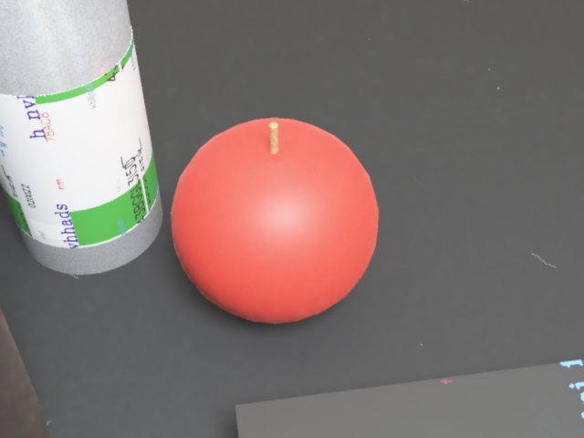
> Which one is closer to the lens, point (545, 405) or point (48, 385), in this image?
That would be point (545, 405).
> Can you measure point (8, 227) to point (310, 260), in cm?
Somewhere around 13.1 cm.
> Next, the distance between point (252, 113) and point (545, 405). I need it in cm.
Straight line: 18.0 cm.
> What's the distance to point (216, 261) from the camera position, in cm?
23.1 cm.
> Length of the straight line joining point (48, 385) and point (216, 261), in cm?
Around 7.2 cm, point to point.
> How far does the camera sit from point (252, 113), in cm?
I'd say 34.1 cm.
> Which is the closer of the two, point (8, 227) or point (310, 260)?
Point (310, 260), by the look of it.
> In this image, is point (248, 173) over 50 cm away from the camera? True or false?
False
